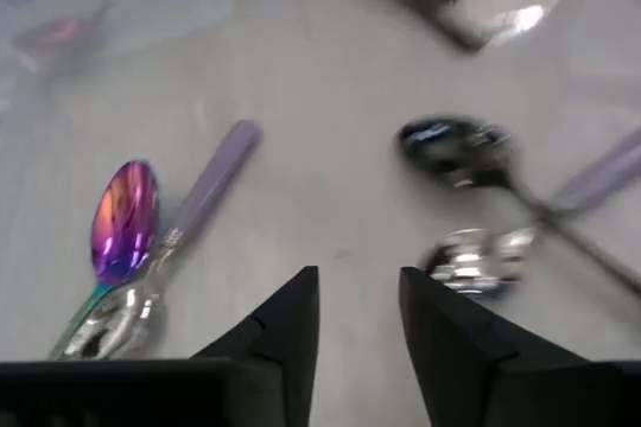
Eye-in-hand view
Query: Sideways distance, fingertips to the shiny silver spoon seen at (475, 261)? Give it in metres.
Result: right: 0.051
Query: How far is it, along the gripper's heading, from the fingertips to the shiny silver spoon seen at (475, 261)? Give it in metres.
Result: 0.045
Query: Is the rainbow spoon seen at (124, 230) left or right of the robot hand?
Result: left
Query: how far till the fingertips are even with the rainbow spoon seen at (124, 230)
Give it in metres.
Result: 0.086
